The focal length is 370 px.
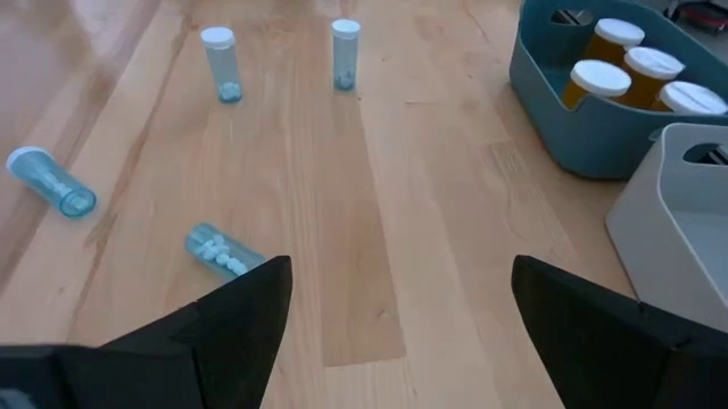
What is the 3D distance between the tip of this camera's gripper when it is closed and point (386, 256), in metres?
0.147

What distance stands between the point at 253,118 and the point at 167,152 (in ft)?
0.259

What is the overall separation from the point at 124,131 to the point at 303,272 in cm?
21.1

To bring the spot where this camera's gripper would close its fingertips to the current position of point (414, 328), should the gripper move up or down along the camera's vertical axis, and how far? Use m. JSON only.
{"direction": "down", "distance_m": 0.055}

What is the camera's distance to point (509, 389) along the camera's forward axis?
205 mm

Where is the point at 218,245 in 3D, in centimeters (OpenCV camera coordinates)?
(-9.1, 2.4, 22.9)

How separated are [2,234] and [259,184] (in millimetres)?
167

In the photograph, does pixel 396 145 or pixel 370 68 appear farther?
pixel 370 68

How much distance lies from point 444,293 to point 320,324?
8.2 cm

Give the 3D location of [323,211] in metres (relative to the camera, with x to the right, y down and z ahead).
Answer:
(-0.031, 0.004, 0.276)

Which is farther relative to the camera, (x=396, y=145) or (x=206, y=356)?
(x=396, y=145)

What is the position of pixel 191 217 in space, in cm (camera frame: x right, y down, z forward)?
(-12.4, 0.8, 26.2)

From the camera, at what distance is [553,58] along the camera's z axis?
418 millimetres

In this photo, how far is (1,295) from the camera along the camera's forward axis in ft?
0.708

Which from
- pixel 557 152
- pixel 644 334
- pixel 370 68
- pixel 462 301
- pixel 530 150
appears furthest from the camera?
pixel 370 68

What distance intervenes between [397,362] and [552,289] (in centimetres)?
14.4

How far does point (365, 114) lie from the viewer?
35.6 cm

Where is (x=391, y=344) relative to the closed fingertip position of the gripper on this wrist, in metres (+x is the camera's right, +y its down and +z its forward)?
(0.005, 0.062, 0.107)

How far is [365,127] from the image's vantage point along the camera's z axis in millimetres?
343

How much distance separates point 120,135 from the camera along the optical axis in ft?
1.018

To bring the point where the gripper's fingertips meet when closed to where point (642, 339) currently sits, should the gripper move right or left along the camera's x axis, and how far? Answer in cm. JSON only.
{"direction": "right", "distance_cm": 3.6}

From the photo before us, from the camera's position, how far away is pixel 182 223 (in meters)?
0.259

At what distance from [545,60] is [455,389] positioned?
379 mm

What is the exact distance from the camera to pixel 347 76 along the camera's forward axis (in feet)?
1.222

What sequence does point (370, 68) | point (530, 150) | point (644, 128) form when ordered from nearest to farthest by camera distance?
1. point (644, 128)
2. point (530, 150)
3. point (370, 68)

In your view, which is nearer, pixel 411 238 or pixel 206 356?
pixel 206 356

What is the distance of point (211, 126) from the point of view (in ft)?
1.073
